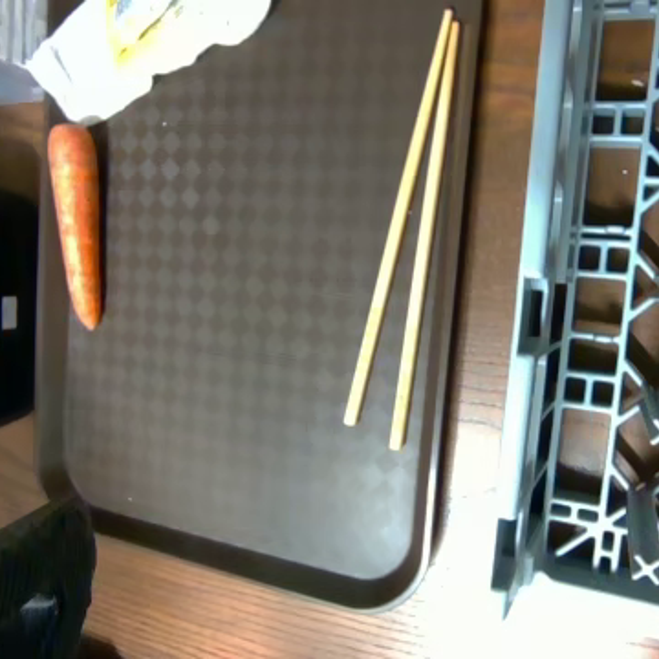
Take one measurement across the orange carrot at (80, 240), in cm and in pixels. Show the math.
Actual span ≈ 13.5 cm
Opposite edges: (69, 126), (89, 328)
Span in the image = √((89 - 69)² + (328 - 126)²) = 203 px
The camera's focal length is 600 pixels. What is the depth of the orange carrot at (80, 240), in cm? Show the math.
Distance = focal length × actual span / span in the image = 600 × 13.5 / 203 = 39.9 cm
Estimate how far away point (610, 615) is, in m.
0.295
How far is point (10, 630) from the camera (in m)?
0.083
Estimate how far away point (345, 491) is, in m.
0.363
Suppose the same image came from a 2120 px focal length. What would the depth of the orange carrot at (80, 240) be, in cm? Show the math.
Distance = focal length × actual span / span in the image = 2120 × 13.5 / 203 = 141.0 cm
